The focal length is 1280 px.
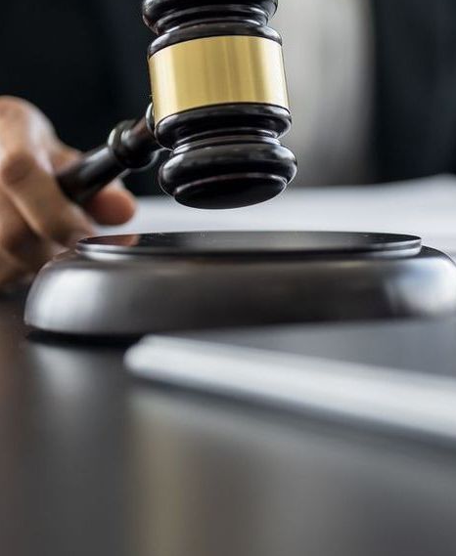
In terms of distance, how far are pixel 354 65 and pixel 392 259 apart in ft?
3.47

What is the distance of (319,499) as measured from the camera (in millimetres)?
201

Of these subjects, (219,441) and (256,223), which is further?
(256,223)

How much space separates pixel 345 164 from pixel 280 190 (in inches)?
40.1

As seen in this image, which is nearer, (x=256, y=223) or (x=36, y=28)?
(x=256, y=223)

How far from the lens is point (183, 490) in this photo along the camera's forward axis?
0.21 meters

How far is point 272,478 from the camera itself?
22 cm

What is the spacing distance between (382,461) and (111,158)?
0.30 m

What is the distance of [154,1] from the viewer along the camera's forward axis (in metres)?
0.41

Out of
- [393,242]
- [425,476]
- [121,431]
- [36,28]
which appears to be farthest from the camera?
[36,28]

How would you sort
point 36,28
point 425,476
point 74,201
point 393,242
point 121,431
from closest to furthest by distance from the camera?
1. point 425,476
2. point 121,431
3. point 393,242
4. point 74,201
5. point 36,28

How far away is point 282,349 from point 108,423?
45 millimetres

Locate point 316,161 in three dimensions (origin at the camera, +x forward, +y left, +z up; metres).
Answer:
(1.40, -0.10, 0.13)

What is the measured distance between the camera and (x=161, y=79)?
16.2 inches

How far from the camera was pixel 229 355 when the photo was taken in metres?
0.30

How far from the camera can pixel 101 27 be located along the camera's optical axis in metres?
1.22

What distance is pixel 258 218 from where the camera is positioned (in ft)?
2.33

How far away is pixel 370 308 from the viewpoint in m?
0.38

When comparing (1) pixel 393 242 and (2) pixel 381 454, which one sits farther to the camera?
(1) pixel 393 242

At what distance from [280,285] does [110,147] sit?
0.48 feet

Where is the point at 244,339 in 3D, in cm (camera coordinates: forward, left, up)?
(31, 0, -1)

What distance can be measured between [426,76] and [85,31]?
16.0 inches

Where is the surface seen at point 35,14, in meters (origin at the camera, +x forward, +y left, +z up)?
(1.23, 0.18, 0.25)
